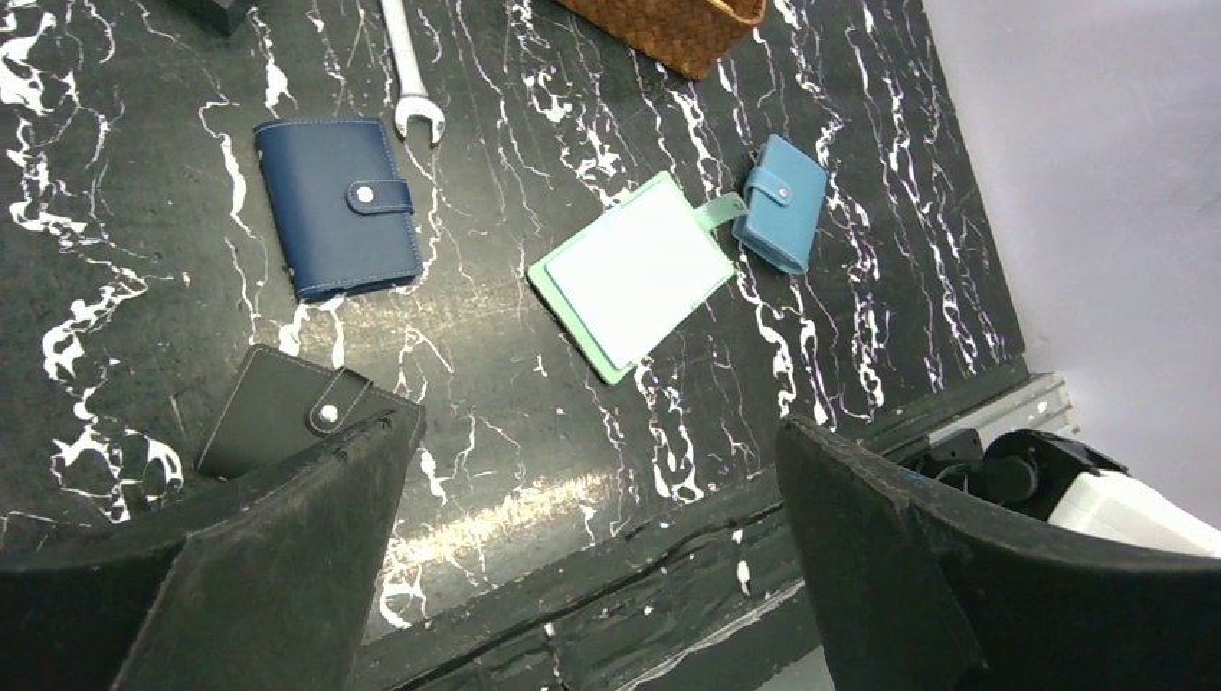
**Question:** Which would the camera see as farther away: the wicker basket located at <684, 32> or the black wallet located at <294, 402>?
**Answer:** wicker basket

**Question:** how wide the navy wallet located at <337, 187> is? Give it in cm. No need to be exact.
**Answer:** 8

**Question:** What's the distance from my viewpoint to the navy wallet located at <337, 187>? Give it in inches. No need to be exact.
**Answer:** 15

